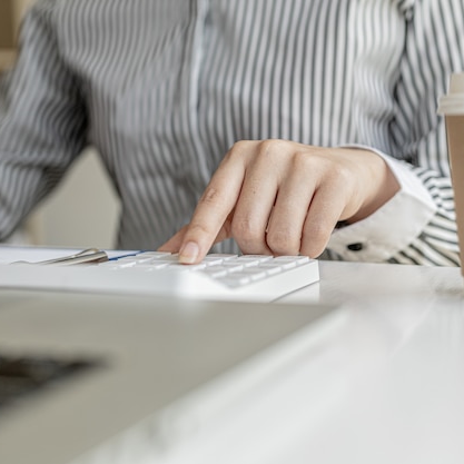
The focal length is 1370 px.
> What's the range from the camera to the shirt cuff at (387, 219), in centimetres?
81.9 cm
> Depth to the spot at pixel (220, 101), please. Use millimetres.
1016 mm
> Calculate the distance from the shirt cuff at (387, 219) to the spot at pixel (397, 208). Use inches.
0.4 in
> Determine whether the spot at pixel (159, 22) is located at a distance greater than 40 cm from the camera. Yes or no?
yes
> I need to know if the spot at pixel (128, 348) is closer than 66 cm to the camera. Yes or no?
yes
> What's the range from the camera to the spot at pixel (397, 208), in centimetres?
82.3 cm
